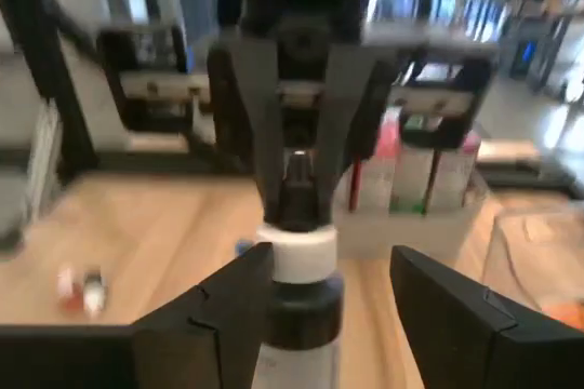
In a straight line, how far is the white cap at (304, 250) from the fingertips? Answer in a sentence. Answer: The straight-line distance between the gripper tips and the white cap at (304, 250) is 1.1cm.
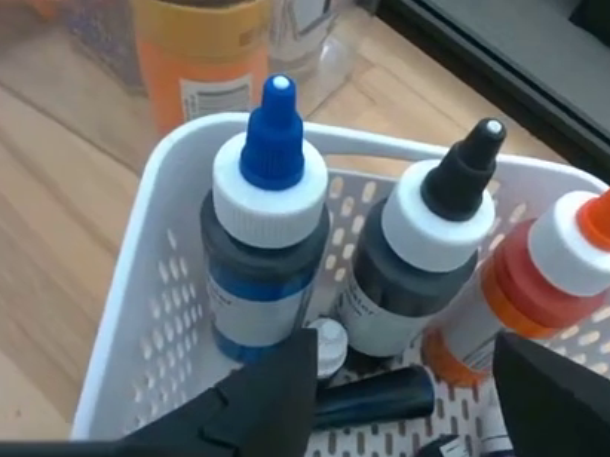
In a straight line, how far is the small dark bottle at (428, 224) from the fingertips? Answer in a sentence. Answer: The straight-line distance between the gripper tips and the small dark bottle at (428, 224) is 3.0cm.
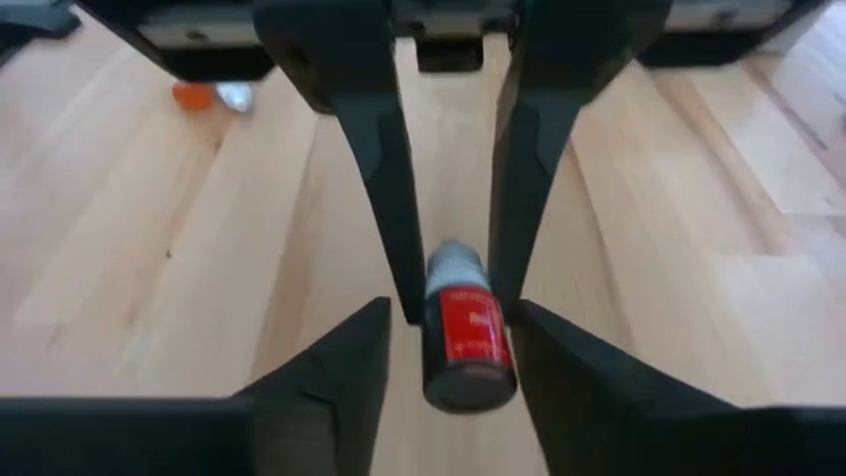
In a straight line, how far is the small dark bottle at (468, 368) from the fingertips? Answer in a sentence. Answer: The straight-line distance between the gripper tips and the small dark bottle is 2.9cm.
